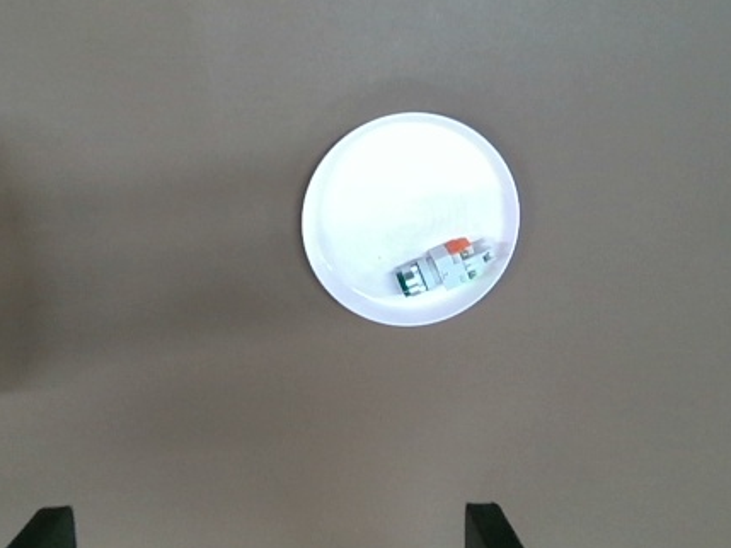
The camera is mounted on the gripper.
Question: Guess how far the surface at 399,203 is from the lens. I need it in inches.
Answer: 23

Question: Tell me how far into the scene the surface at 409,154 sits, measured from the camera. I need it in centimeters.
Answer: 57

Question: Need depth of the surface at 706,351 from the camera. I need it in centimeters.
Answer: 64

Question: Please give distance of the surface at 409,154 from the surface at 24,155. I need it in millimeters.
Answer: 332

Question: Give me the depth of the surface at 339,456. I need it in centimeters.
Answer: 65

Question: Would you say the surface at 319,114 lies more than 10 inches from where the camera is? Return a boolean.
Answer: true

